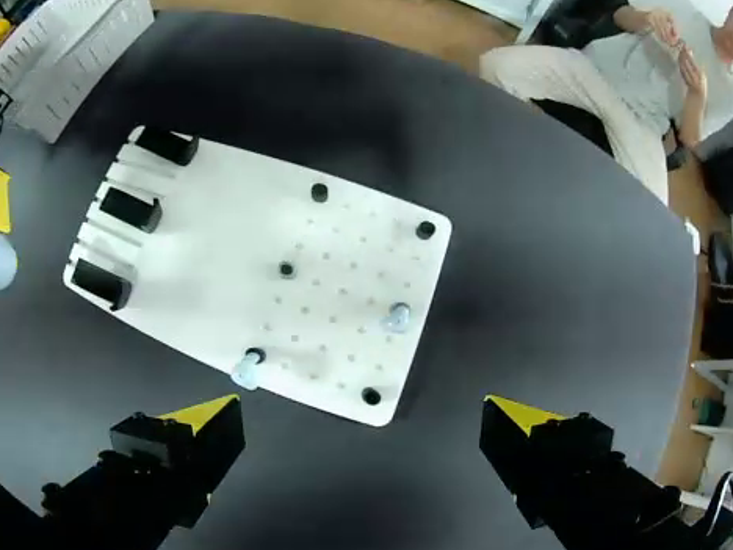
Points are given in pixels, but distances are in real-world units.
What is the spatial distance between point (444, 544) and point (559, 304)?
0.226 metres

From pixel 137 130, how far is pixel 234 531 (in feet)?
1.155

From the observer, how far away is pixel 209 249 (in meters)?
0.220

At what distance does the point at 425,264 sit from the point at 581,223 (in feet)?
0.568

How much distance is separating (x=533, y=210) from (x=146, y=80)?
0.415 meters

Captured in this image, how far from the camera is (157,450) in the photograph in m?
0.054

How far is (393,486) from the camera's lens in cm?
20.6

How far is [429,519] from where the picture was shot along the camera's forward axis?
0.202 m

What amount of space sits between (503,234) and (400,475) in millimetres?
204

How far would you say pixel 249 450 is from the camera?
20.0 cm

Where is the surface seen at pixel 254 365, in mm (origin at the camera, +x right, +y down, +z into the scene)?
(-70, 56, 192)

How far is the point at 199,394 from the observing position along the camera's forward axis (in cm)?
20.4

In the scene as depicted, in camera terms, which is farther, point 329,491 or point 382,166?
point 382,166

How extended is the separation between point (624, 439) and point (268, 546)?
34.8cm

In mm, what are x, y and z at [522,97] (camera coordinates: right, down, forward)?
(423, -492, 746)

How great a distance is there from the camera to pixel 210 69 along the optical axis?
26.2 centimetres

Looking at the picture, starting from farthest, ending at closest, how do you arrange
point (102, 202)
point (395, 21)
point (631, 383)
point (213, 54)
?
point (395, 21) > point (213, 54) > point (631, 383) > point (102, 202)

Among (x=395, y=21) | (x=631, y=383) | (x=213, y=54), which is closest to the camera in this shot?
(x=631, y=383)

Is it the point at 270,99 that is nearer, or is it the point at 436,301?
the point at 436,301

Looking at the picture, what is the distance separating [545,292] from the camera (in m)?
0.248

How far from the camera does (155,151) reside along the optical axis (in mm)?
213

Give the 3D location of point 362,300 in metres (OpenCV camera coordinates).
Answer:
(-0.003, 0.017, 0.225)
